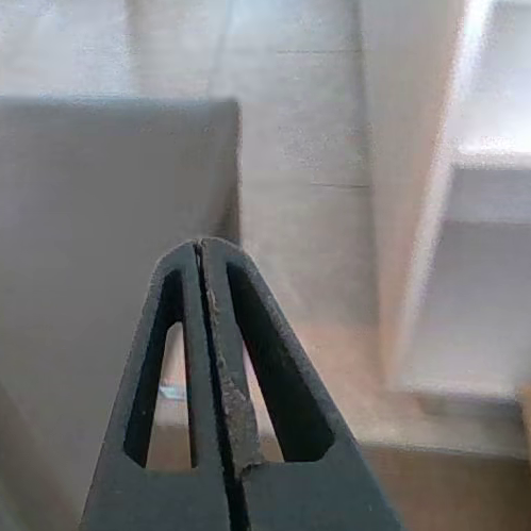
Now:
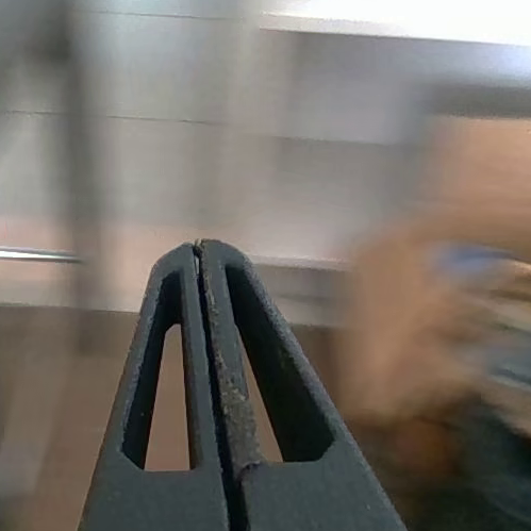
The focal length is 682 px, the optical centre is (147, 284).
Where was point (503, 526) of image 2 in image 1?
out of view
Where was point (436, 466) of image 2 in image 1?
out of view
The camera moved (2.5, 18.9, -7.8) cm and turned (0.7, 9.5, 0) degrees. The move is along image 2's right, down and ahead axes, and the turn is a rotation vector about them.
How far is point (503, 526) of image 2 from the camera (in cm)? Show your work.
In image 1: out of view, so can't triangulate
Estimated depth ≈ 50.8 cm
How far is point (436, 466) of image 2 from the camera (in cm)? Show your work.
In image 1: out of view, so can't triangulate
Estimated depth ≈ 69.6 cm
